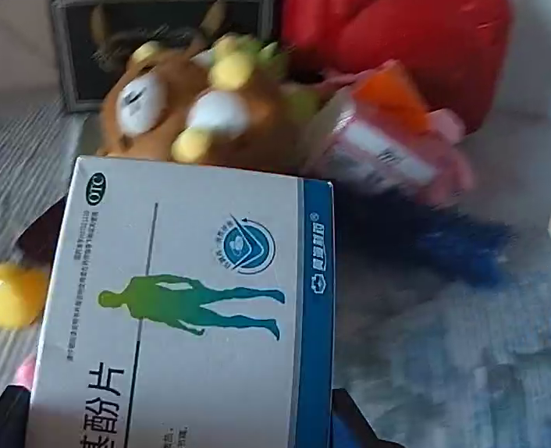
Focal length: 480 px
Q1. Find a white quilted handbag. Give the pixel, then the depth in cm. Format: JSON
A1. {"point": null, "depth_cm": null}

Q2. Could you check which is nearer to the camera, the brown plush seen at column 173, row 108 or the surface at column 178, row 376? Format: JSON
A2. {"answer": "surface at column 178, row 376"}

